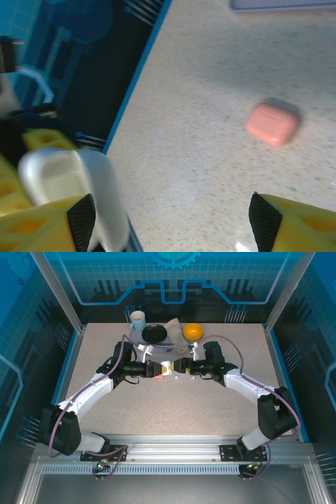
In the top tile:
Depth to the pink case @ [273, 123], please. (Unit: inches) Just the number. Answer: 9.4
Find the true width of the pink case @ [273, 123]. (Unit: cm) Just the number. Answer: 5.6
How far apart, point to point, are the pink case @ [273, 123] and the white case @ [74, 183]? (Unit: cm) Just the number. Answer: 21.9
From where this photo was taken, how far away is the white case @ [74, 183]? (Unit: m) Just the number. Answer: 0.106
